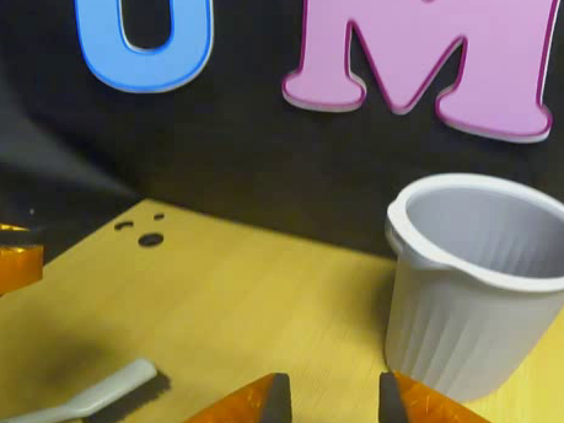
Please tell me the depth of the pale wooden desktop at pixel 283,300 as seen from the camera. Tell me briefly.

The pale wooden desktop at pixel 283,300 appears at a camera distance of 592 millimetres.

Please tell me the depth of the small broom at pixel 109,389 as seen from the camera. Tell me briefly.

The small broom at pixel 109,389 appears at a camera distance of 366 millimetres.

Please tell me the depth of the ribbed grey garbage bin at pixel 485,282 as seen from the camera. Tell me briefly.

The ribbed grey garbage bin at pixel 485,282 appears at a camera distance of 272 millimetres.

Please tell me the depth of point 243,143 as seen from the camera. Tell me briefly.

Point 243,143 appears at a camera distance of 585 millimetres.

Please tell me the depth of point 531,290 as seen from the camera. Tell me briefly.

Point 531,290 appears at a camera distance of 258 millimetres.

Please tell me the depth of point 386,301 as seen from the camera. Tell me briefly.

Point 386,301 appears at a camera distance of 576 millimetres.

